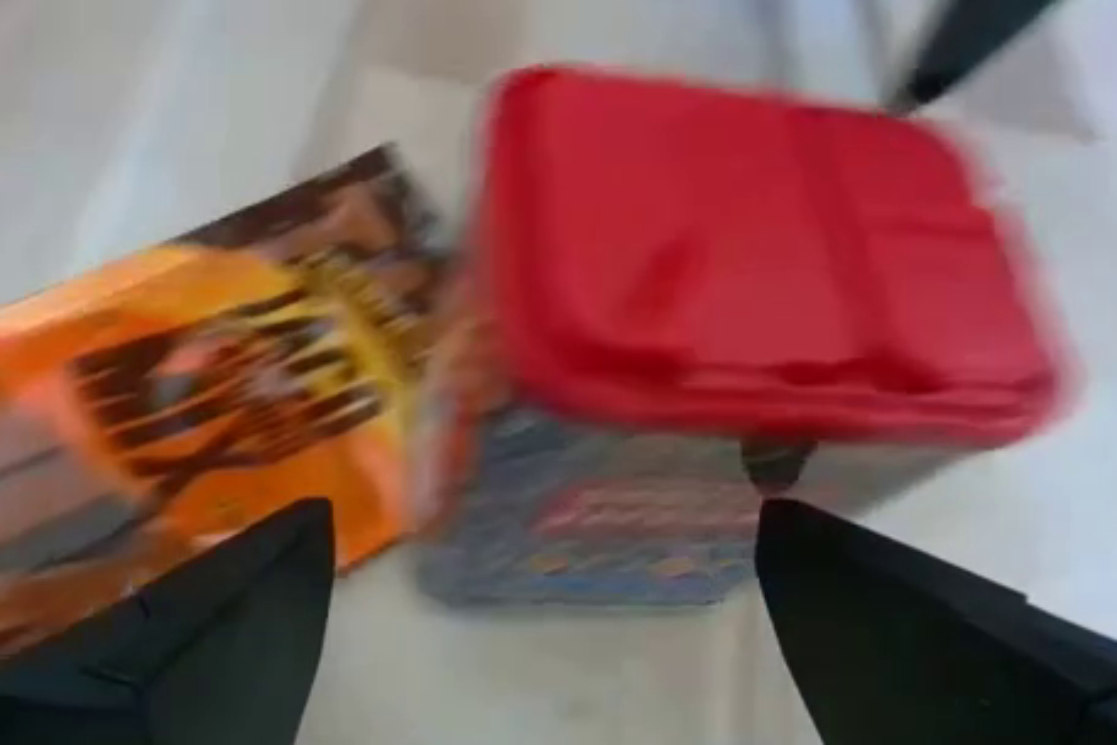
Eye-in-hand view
- Estimate the distance from the camera to the lid. I need it in mm. Roughly is fine.
= 83
- Does a 30 mm opening suffice to grasp the lid across its width? Answer yes or no.
= no
